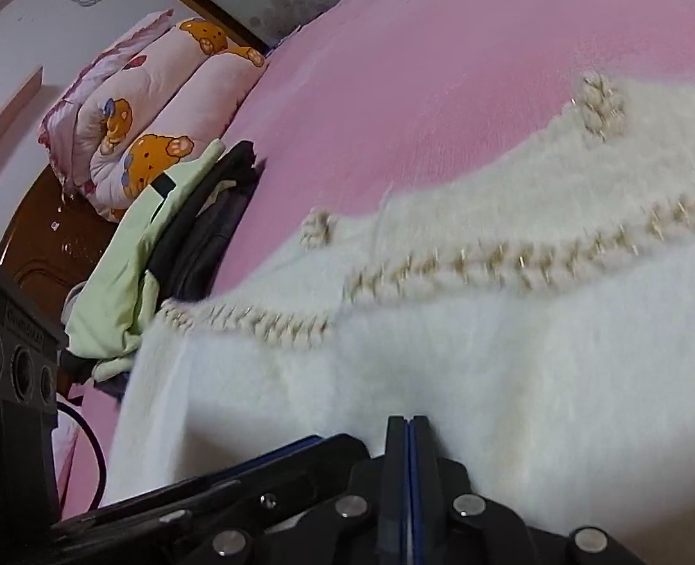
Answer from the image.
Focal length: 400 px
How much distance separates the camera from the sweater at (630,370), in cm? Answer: About 9.0 cm from the camera.
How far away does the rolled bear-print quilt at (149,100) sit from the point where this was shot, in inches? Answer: It's about 36.3 in away.
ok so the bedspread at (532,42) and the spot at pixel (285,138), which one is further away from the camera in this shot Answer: Farther: the spot at pixel (285,138)
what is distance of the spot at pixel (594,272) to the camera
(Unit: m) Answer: I'd estimate 0.110 m.
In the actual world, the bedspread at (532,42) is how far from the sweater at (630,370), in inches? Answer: Roughly 8.6 in in a straight line.
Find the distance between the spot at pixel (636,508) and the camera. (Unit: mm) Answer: It's roughly 70 mm from the lens.
